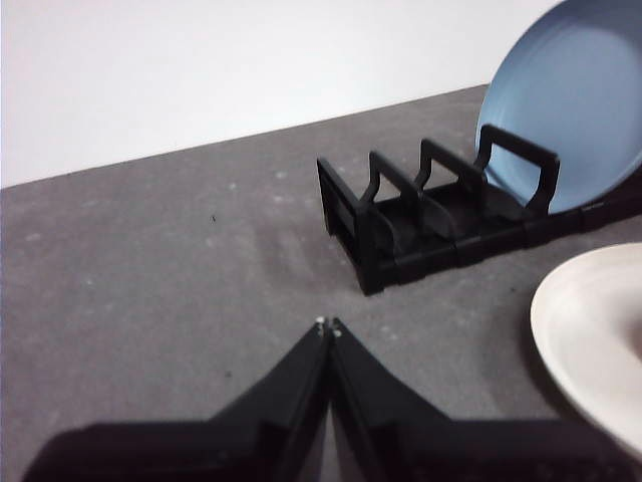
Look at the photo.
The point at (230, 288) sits 400 mm from the camera.
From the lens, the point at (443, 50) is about 813 mm away.
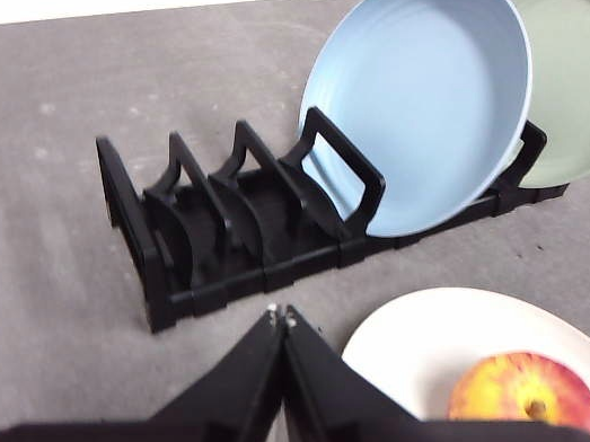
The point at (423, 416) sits 317 mm from the camera.
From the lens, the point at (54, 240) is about 385 mm away.
